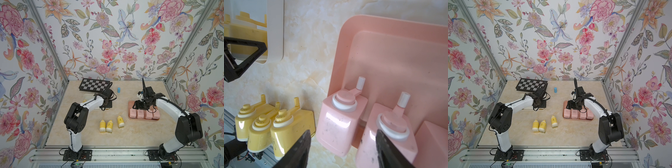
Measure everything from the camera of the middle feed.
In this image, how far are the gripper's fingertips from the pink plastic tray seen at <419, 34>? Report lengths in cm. 14.9 cm
